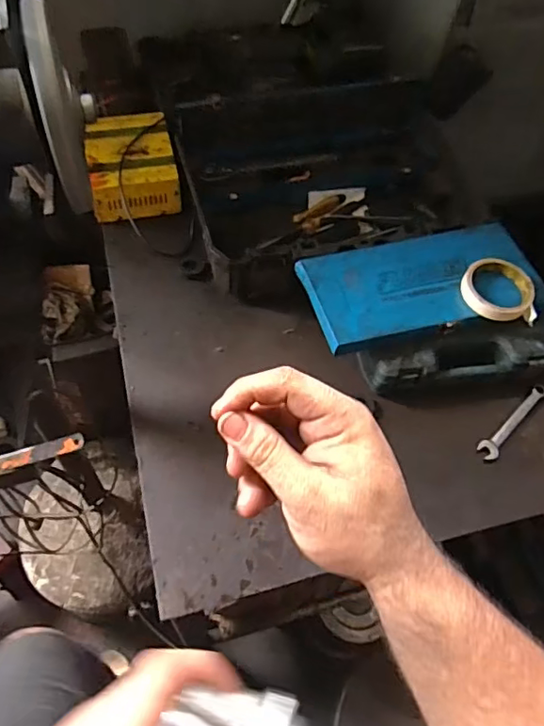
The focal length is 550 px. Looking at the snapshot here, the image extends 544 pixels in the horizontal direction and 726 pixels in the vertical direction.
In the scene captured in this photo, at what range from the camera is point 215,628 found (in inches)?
42.15

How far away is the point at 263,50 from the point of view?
1017mm

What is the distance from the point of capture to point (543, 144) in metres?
1.23

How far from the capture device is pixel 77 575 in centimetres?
117.5

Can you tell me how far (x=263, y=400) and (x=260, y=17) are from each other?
47.57 inches

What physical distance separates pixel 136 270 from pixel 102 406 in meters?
0.55

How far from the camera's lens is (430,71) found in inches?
38.21

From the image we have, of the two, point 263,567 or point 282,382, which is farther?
point 263,567

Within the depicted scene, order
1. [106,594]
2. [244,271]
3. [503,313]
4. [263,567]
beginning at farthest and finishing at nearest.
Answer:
[106,594], [244,271], [503,313], [263,567]

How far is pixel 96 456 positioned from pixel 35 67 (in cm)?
103.9

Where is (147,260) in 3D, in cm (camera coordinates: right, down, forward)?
(-17.9, -14.7, 77.6)

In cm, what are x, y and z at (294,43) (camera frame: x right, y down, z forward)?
(4.2, -61.4, 103.6)

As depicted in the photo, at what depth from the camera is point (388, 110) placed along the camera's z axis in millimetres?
913

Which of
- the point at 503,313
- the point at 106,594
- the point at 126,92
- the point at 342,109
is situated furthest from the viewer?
the point at 106,594

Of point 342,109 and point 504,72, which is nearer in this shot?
point 342,109

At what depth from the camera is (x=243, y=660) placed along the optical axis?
4.281 feet

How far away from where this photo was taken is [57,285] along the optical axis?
4.134ft

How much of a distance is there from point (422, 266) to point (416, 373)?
15.5cm

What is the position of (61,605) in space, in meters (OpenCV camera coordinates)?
(-0.461, 0.530, 1.201)

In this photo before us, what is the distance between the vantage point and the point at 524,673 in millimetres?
279

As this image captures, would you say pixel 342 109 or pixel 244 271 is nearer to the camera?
pixel 244 271

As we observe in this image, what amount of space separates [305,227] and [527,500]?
49.4 centimetres

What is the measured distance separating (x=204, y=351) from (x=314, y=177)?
37.8cm
